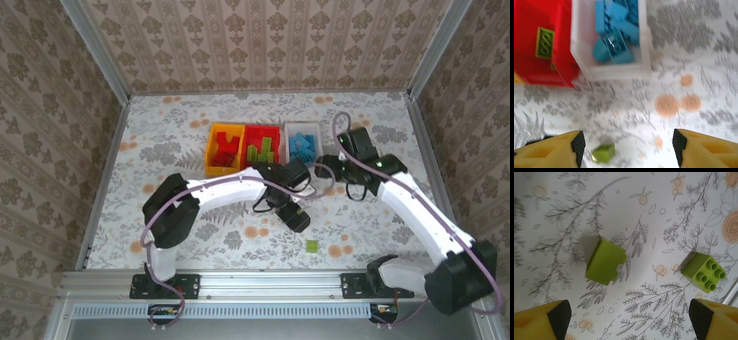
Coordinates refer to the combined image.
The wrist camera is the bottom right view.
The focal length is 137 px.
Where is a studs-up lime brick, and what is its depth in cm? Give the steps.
Location: (704, 272)
Edges: (691, 260), (717, 282)
Size in pixels = sqrt((717 - 691)^2 + (282 - 260)^2) = 34 px
Actual size ≈ 3.7 cm
Distance = focal length * actual size / size in pixels = 137 * 3.7 / 34 = 14.9 cm
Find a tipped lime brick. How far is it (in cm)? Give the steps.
Location: (605, 261)
Edges: (597, 282), (615, 244)
Size in pixels = sqrt((615 - 597)^2 + (282 - 244)^2) = 42 px
Actual size ≈ 3.2 cm
Distance = focal length * actual size / size in pixels = 137 * 3.2 / 42 = 10.4 cm
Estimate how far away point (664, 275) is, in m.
0.153
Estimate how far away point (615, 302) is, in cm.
14.6
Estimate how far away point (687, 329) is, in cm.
17.9
